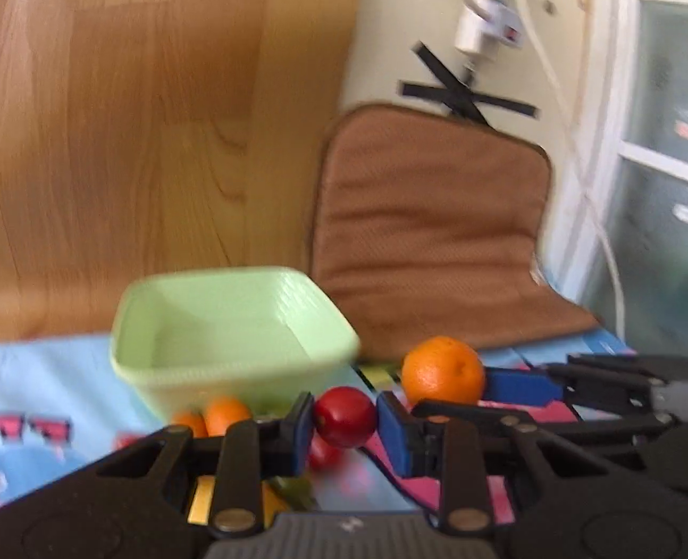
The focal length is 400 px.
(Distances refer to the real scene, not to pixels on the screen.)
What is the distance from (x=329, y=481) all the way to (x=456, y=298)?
11.98 inches

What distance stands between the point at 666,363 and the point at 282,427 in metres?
0.20

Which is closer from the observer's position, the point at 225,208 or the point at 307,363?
the point at 307,363

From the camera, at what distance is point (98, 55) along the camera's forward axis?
0.26 metres

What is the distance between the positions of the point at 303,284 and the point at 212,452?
0.29m

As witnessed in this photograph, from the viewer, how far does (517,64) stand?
44.4 centimetres

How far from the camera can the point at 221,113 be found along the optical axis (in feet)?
1.10

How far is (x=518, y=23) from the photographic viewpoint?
1.132 ft

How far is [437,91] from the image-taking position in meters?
0.42

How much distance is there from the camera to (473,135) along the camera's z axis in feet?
1.46

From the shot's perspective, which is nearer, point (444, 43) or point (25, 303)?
point (25, 303)

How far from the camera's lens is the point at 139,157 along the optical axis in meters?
0.32

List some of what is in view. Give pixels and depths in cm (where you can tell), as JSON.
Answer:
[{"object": "small red tomato", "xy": [345, 416], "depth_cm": 13.2}, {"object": "yellow fruit", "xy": [201, 497]}, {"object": "pale green basket", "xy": [235, 369], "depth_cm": 22.6}, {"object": "mandarin", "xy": [443, 369], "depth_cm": 18.1}, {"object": "brown cushion", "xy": [427, 242], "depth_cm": 48.0}]

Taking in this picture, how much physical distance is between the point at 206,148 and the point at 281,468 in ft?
1.08

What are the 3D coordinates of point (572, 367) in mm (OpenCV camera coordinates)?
(114, 42, 171)

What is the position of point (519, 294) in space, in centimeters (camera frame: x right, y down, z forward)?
(24.0, 1.8, 50.7)

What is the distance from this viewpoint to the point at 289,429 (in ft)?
0.34

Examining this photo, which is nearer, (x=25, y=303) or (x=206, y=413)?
(x=206, y=413)
